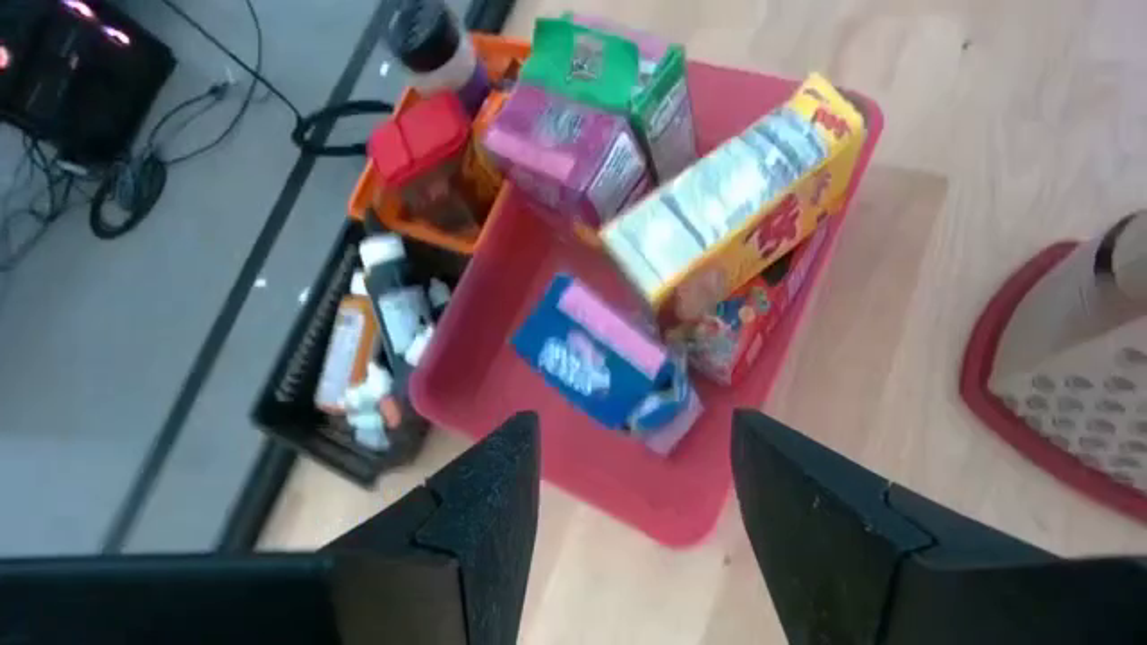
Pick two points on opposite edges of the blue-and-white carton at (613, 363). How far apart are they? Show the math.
Real size ≈ 4.1 cm
Opposite edges: (579, 407), (639, 331)
Size in the image = sqrt((639 - 579)^2 + (407 - 331)^2) = 97 px
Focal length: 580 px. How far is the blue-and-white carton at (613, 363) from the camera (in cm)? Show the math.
Distance from the camera = focal length * real size / size in the image = 580 * 4.1 / 97 = 24.5 cm
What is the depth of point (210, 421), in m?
1.496
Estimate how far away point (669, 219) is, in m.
0.254
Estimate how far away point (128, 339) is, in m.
1.683
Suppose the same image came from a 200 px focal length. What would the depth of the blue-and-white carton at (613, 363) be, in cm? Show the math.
Distance from the camera = focal length * real size / size in the image = 200 * 4.1 / 97 = 8.5 cm
